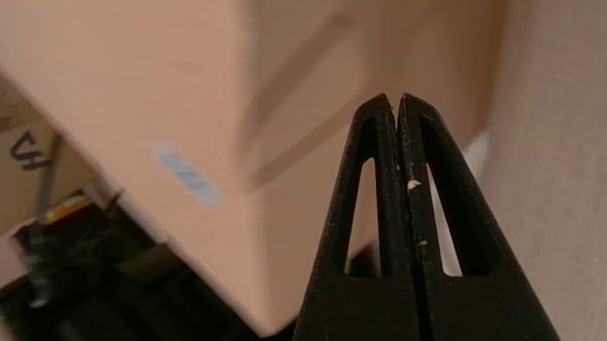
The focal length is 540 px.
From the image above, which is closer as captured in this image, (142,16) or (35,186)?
(142,16)

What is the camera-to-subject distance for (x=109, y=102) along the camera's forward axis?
228 millimetres

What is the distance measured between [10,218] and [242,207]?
1.156 m

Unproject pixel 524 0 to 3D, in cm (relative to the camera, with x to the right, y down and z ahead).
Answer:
(9.7, -7.5, 22.3)

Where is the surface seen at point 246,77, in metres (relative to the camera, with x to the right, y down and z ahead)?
(-0.016, -0.026, 0.150)

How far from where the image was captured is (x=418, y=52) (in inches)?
7.61

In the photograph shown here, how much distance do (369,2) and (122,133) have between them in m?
0.126

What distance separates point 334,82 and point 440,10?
0.056 m

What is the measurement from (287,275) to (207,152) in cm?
5.2

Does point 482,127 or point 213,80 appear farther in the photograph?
point 482,127

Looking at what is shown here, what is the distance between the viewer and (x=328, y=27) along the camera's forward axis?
0.156 meters

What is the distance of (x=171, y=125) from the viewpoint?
0.195m

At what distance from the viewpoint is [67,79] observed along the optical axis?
9.96 inches

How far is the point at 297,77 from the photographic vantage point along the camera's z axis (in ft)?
0.520

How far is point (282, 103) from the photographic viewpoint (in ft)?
0.527

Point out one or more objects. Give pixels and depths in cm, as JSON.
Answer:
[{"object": "side wall", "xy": [148, 37], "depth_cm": 17.7}]

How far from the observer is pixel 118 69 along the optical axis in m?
0.208
